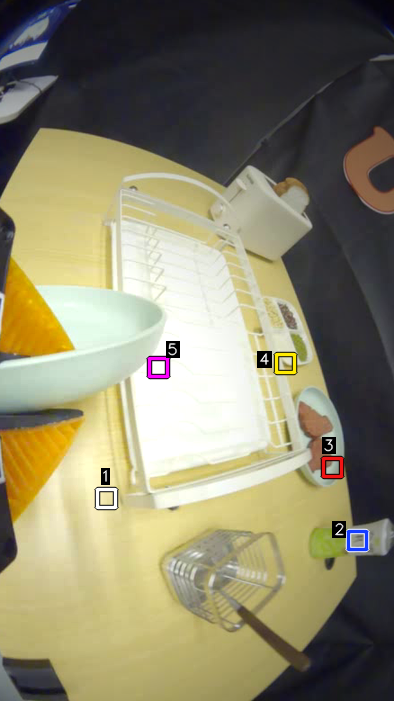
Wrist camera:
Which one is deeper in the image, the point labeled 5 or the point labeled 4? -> The point labeled 4.
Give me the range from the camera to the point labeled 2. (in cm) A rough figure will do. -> About 32 centimeters.
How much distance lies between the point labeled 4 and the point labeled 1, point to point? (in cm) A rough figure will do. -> About 45 centimeters.
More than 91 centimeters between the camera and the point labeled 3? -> Nope.
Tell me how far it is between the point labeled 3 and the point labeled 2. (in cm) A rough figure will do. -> About 22 centimeters.
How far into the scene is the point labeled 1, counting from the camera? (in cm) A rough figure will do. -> About 25 centimeters.
